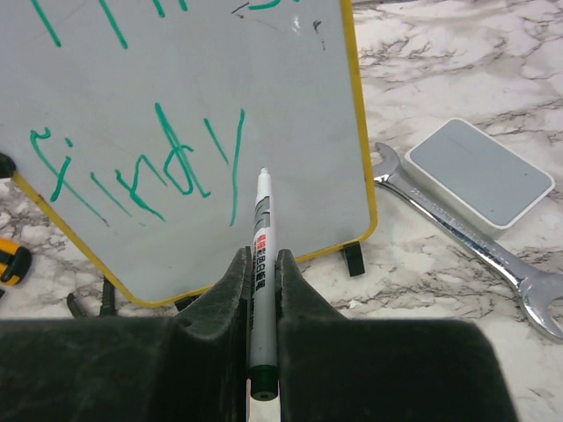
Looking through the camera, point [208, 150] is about 20.3 centimeters away.
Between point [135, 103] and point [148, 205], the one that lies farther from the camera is point [148, 205].
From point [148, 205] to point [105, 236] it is 4.2 centimeters.
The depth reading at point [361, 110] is 20.1 centimeters.
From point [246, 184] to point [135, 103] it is 7.9 centimeters.
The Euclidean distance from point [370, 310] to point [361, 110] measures 15.8 centimeters.
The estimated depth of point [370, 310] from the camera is 27.5 centimeters.
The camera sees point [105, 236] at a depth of 23.5 centimeters.
